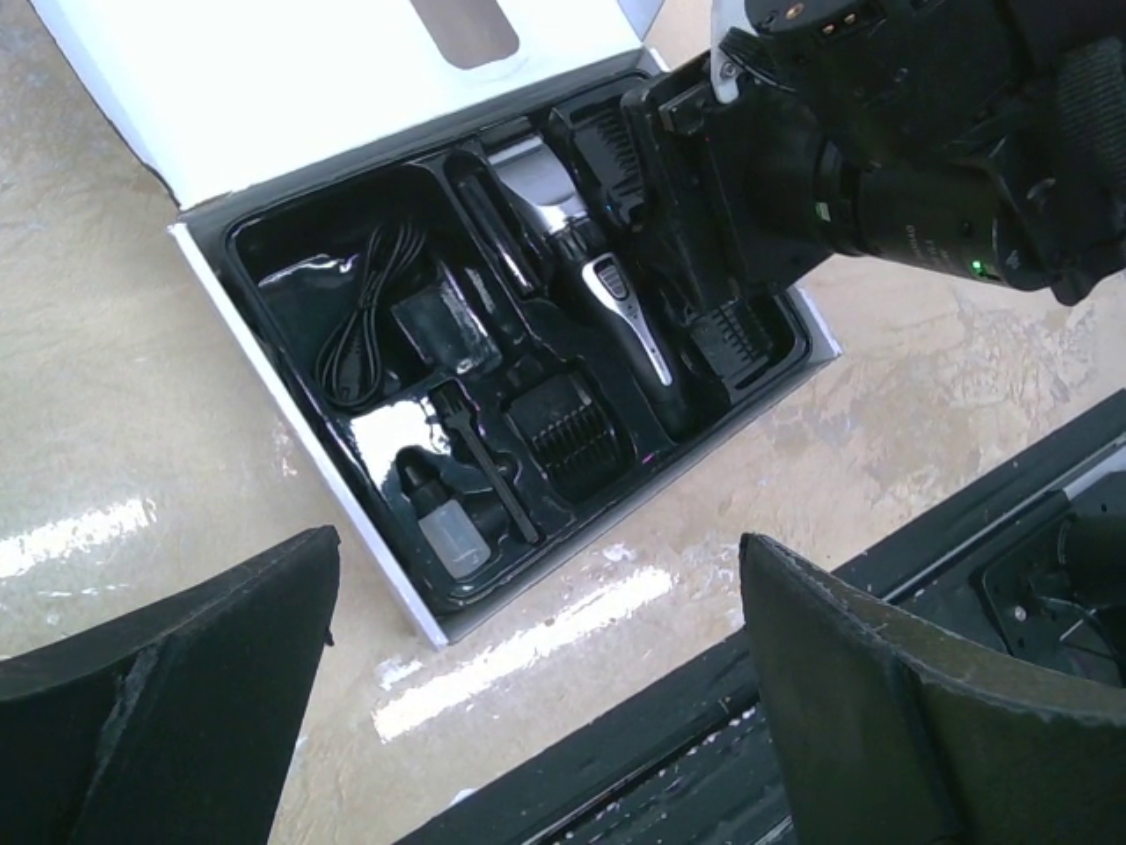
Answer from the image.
Please tell me how long the small bottle is.
Answer:
About 5.9 cm.
What's the minimum gripper opening that fits around the small bottle?
Answer:
I'd say 1.9 cm.
Tell me the distance between the camera and the small bottle.
Answer:
It's about 29.7 cm away.
